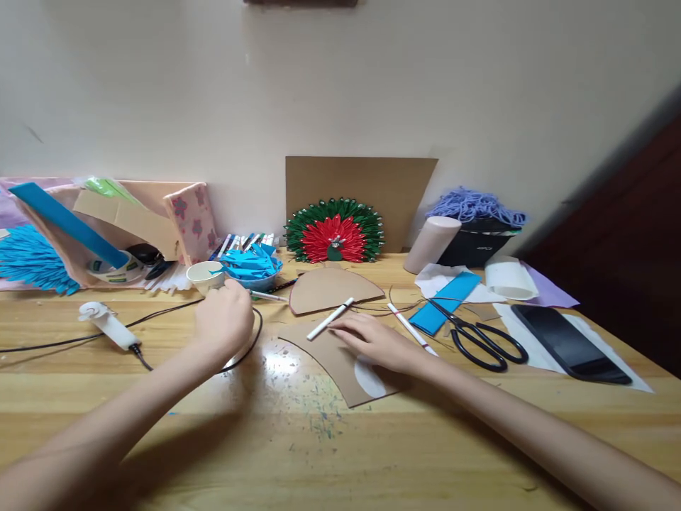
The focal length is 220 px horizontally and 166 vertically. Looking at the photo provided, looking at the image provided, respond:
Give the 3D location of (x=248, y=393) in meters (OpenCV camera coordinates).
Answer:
(-0.121, 0.239, 0.281)

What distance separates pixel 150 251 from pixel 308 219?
15.31 inches

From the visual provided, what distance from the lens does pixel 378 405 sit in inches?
11.88

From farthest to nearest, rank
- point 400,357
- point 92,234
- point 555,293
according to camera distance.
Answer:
point 555,293 → point 92,234 → point 400,357

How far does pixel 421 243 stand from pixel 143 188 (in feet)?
2.07

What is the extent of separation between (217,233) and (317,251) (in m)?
0.27

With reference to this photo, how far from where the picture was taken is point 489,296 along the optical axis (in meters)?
0.53

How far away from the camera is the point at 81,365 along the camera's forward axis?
266 millimetres

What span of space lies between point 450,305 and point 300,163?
18.84 inches

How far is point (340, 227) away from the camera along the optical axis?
1.770ft

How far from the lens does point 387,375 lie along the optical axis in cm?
33.5

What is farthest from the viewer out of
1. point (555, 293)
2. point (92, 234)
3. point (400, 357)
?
point (555, 293)

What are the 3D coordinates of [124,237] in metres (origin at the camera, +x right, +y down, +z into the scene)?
(-0.533, -0.058, 0.464)

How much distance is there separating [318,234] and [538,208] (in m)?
0.64

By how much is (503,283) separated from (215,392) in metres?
0.59

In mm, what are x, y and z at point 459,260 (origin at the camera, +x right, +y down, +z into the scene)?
(358, 19, 784)

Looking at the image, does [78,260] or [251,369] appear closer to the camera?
[251,369]

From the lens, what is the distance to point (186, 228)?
36.9 cm

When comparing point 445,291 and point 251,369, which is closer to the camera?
point 251,369

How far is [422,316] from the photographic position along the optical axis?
17.43 inches

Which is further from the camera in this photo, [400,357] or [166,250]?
[166,250]

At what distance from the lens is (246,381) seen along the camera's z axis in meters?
0.29

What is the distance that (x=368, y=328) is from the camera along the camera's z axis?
32.5 centimetres
